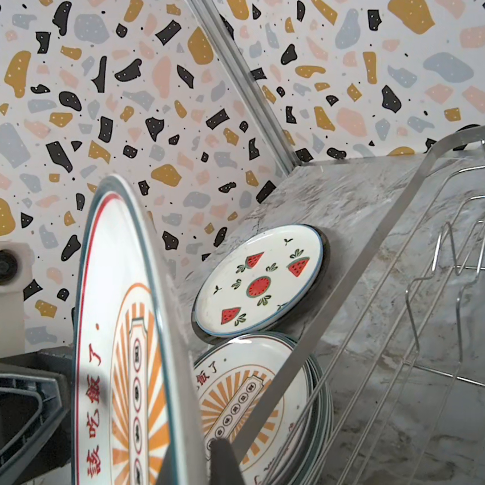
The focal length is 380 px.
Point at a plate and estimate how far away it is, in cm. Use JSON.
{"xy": [262, 278], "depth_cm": 55.8}
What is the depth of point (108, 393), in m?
0.185
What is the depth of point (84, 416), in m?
0.205
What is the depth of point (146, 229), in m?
0.094
